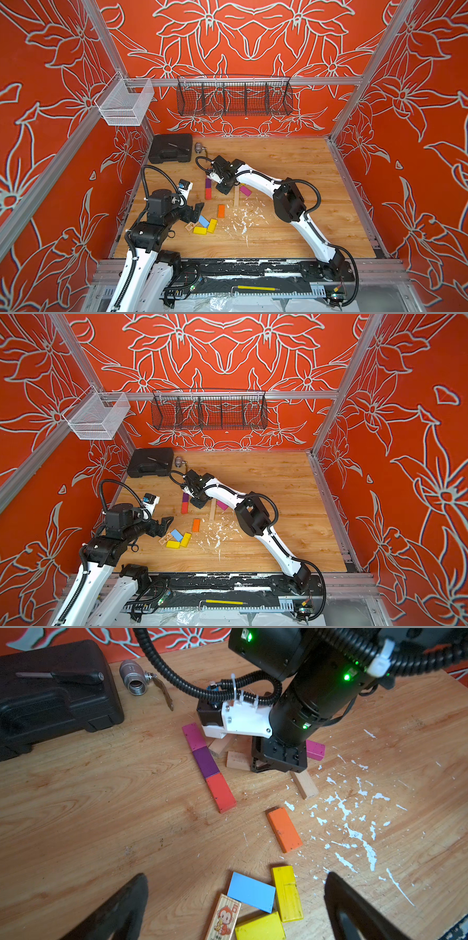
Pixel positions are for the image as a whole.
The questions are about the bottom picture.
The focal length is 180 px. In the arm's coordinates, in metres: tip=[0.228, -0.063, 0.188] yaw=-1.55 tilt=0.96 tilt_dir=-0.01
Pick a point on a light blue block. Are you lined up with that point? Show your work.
Light blue block: at (251, 891)
Where the gripper would land if lowered straight down: (231, 882)
Offset right in the picture ≈ 0.027 m
Offset up in the picture ≈ -0.011 m
Picture right, in the arm's axes = (cos(yaw), sin(yaw)) = (cos(-1.55), sin(-1.55)) = (0.021, -1.000)
Picture up, in the arm's axes = (-sin(yaw), cos(yaw)) = (1.000, 0.021)
Move = offset right × picture right + offset up × picture up = 0.027 × (0.021, -1.000) + (-0.011) × (1.000, 0.021) = (-0.010, -0.027) m
New position = tip + move = (0.228, -0.063) + (-0.010, -0.027) = (0.218, -0.090) m
Distance to move = √((-0.010)² + (-0.027)²) = 0.029 m
Lined up (within 0.02 m)? 0.029 ≥ 0.02, so no
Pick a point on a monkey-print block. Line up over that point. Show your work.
Monkey-print block: at (222, 920)
Where the gripper would land if lowered straight down: (231, 882)
Offset right in the picture ≈ -0.009 m
Offset up in the picture ≈ -0.039 m
Picture right, in the arm's axes = (cos(yaw), sin(yaw)) = (cos(-1.55), sin(-1.55)) = (0.021, -1.000)
Picture up, in the arm's axes = (-sin(yaw), cos(yaw)) = (1.000, 0.021)
Move = offset right × picture right + offset up × picture up = -0.009 × (0.021, -1.000) + (-0.039) × (1.000, 0.021) = (-0.039, 0.008) m
New position = tip + move = (0.228, -0.063) + (-0.039, 0.008) = (0.189, -0.055) m
Distance to move = √((-0.039)² + 0.008²) = 0.040 m
Lined up to begin with (within 0.02 m)? 0.040 ≥ 0.02, so no
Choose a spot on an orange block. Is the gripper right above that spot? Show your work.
Orange block: at (284, 829)
Where the gripper would land if lowered straight down: (231, 882)
Offset right in the picture ≈ 0.081 m
Offset up in the picture ≈ 0.066 m
Picture right, in the arm's axes = (cos(yaw), sin(yaw)) = (cos(-1.55), sin(-1.55)) = (0.021, -1.000)
Picture up, in the arm's axes = (-sin(yaw), cos(yaw)) = (1.000, 0.021)
Move = offset right × picture right + offset up × picture up = 0.081 × (0.021, -1.000) + 0.066 × (1.000, 0.021) = (0.068, -0.080) m
New position = tip + move = (0.228, -0.063) + (0.068, -0.080) = (0.296, -0.143) m
Distance to move = √(0.068² + (-0.080)²) = 0.105 m
Lined up (within 0.02 m)? 0.105 ≥ 0.02, so no
